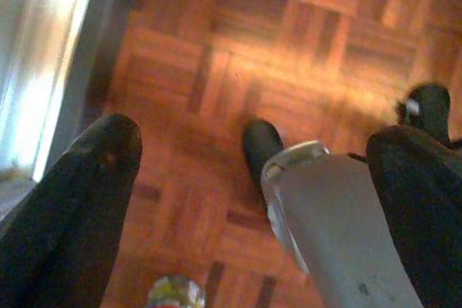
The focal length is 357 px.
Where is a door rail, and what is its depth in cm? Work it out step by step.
Location: (37, 77)
Edges: (18, 33), (74, 47)
Size in pixels = √((74 - 18)² + (47 - 33)²) = 58 px
True size ≈ 8.0 cm
Distance = focal length · true size / size in pixels = 357 · 8.0 / 58 = 49.2 cm
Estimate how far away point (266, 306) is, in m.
0.645
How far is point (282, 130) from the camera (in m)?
0.643
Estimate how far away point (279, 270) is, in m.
0.640
